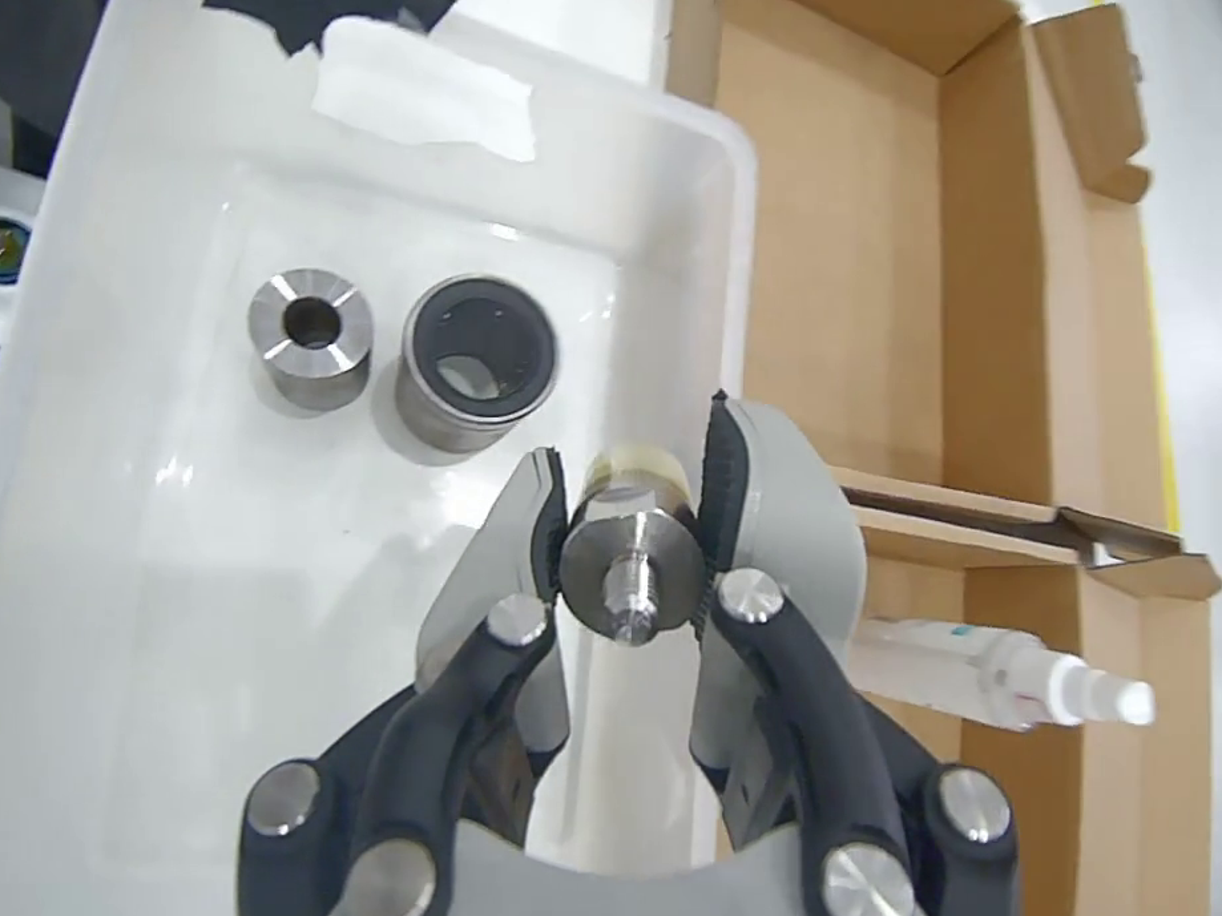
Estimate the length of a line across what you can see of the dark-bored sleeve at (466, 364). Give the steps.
True size: about 5.0 cm
Opposite edges: (400, 357), (556, 374)
Apparent size = sqrt((556 - 400)^2 + (374 - 357)^2) = 157 px
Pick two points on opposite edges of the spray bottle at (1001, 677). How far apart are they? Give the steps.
True size: about 4.0 cm
Opposite edges: (993, 726), (1010, 630)
Apparent size = sqrt((1010 - 993)^2 + (726 - 630)^2) = 97 px
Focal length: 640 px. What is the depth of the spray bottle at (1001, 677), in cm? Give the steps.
Distance from the camera = focal length * true size / apparent size = 640 * 4.0 / 97 = 26.4 cm
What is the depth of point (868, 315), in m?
0.379
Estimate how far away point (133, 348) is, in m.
0.226
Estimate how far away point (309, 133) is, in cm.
24.4
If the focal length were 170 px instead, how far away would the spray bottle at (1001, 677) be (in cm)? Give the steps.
Distance from the camera = focal length * true size / apparent size = 170 * 4.0 / 97 = 7.0 cm
